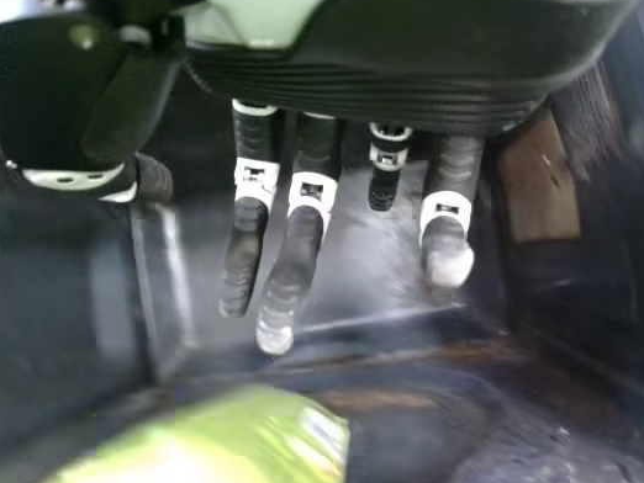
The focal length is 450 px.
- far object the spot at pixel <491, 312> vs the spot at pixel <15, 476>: The spot at pixel <491, 312>
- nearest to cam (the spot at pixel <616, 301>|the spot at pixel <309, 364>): The spot at pixel <616, 301>
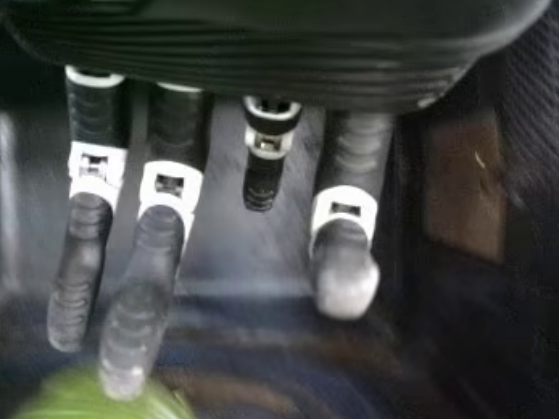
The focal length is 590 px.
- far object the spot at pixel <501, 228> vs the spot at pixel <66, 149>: The spot at pixel <66, 149>
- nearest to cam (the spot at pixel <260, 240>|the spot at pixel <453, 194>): The spot at pixel <453, 194>
